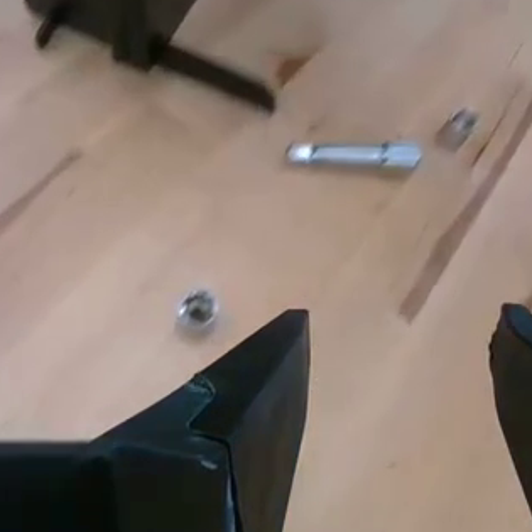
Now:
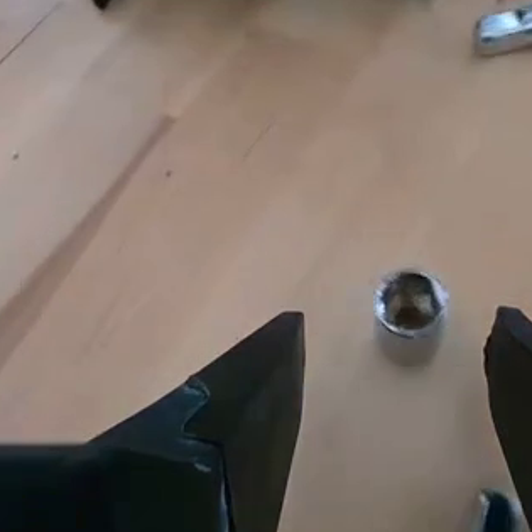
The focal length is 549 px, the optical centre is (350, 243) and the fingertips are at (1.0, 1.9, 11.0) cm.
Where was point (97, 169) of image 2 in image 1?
[20, 175]
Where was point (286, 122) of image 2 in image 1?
[156, 176]
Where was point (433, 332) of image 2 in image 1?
[208, 328]
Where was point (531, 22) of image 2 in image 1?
[318, 155]
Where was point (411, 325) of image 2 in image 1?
[196, 322]
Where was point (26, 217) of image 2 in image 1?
out of view
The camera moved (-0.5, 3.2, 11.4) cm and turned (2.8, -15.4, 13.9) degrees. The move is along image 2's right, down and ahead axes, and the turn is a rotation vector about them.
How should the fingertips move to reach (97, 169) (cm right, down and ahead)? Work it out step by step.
Same point in image 1: (20, 175)
Lens distortion: small
Corrected for the turn = (20, 175) rotated by (-2.8, 15.4, -13.9) degrees = (193, 263)
Disparity in x = 193 - 97 = 96 px
Pixels from centre = 193 - 350 = -157 px
Depth = (focal length * move right - pixels from centre * move ahead) / disparity = (549 * (-0.5) - (-157) * 11.4) / 96 = (-274.5 - (-1789.8)) / 96 = 1515.3 / 96 = 15.8 cm
Right of the camera = (x - centre x) * depth / focal length = (97 - 350) * 15.8 / 549 = -7.3 cm
Down from the camera = (y - centre y) * depth / focal length = (169 - 243) * 15.8 / 549 = -2.1 cm
Offset = (right, down, depth) - fingertips = (-7.3, -2.1, 15.8) - (1.0, 1.9, 11.0) = (-8.3, -4.0, 4.8) cm
Would the fingertips close on that exact spot? no
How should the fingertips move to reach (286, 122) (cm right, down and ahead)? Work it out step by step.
Same point in image 1: (156, 176)
Lens distortion: small
Corrected for the turn = (156, 176) rotated by (-2.8, 15.4, -13.9) degrees = (304, 234)
Disparity in y = 234 - 122 = 112 px
Pixels from centre = 234 - 243 = -9 px
Depth = (focal length * move down - pixels from centre * move ahead) / disparity = (549 * 3.2 - (-9) * 11.4) / 112 = (1756.8 - (-102.6)) / 112 = 1859.4 / 112 = 16.6 cm
Right of the camera = (x - centre x) * depth / focal length = (286 - 350) * 16.6 / 549 = -1.9 cm
Down from the camera = (y - centre y) * depth / focal length = (122 - 243) * 16.6 / 549 = -3.7 cm
Offset = (right, down, depth) - fingertips = (-1.9, -3.7, 16.6) - (1.0, 1.9, 11.0) = (-2.9, -5.6, 5.6) cm
Would the fingertips close on that exact spot? no
